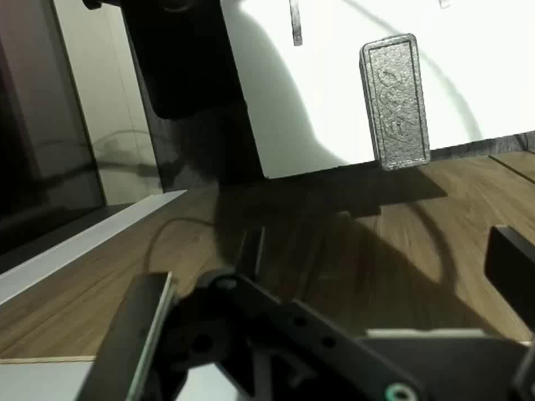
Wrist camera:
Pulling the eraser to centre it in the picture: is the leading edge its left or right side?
left
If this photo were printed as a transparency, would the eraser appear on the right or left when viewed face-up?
right
